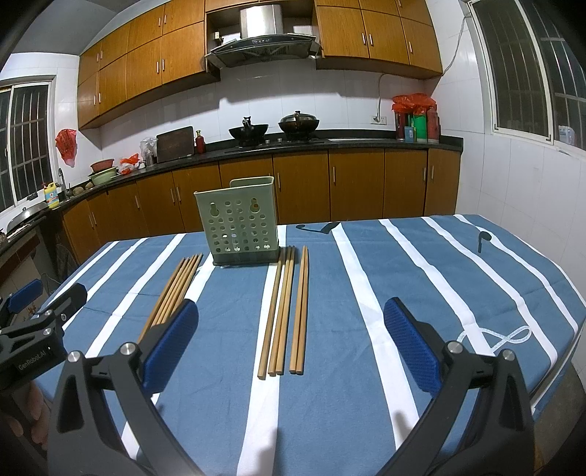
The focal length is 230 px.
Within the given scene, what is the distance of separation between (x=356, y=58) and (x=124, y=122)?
239.1 cm

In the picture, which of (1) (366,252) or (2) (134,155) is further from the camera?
(2) (134,155)

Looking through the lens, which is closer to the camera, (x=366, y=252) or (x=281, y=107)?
(x=366, y=252)

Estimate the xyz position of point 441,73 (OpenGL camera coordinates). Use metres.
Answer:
(1.337, 1.475, -1.247)

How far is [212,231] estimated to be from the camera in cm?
37.8

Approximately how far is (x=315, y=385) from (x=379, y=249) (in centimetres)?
30.1

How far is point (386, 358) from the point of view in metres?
0.203

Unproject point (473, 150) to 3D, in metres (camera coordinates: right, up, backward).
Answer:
(1.428, 0.694, -1.231)

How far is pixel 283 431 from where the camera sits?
14.3cm

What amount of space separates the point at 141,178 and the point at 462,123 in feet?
8.697

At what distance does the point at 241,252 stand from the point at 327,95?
1.923 metres

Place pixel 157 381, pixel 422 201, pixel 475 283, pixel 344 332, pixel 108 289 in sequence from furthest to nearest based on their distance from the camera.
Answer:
pixel 422 201
pixel 108 289
pixel 475 283
pixel 344 332
pixel 157 381

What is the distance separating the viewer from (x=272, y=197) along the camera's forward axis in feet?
1.162

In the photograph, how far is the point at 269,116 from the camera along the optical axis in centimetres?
181.1

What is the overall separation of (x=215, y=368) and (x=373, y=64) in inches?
85.11

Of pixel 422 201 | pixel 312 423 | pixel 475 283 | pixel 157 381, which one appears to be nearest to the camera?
pixel 157 381

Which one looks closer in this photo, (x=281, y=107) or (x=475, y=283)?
(x=475, y=283)

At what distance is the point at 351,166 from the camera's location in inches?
58.31

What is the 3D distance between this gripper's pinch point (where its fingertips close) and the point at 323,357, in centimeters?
13.2

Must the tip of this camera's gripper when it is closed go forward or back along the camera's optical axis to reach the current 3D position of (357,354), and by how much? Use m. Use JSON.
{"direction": "forward", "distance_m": 0.086}

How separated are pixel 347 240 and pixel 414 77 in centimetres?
221.9

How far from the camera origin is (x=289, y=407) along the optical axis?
0.166 meters

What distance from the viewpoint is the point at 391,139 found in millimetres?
1806

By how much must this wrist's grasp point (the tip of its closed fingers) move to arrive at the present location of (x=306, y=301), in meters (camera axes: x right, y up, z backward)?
(0.019, -0.049, -0.169)

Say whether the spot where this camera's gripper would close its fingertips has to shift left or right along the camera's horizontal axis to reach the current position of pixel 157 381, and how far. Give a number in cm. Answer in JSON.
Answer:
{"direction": "left", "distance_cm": 4.9}

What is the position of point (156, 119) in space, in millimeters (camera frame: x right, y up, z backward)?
(-1375, 1216, -1747)

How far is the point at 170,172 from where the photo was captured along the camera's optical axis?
4.775 ft
